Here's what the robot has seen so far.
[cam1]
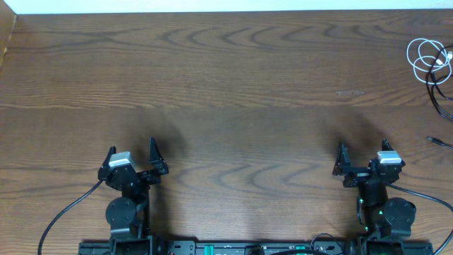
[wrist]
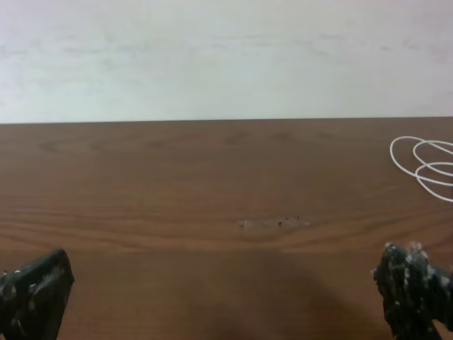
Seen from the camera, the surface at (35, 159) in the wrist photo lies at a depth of 500 millimeters.
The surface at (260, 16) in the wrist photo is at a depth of 522 millimeters.
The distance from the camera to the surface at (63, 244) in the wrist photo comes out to 335 millimeters.
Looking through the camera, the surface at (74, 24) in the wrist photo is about 529 millimeters away.
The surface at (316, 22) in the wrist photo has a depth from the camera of 527 millimeters.
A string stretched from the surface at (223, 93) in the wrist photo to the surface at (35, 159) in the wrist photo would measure 352 millimeters.
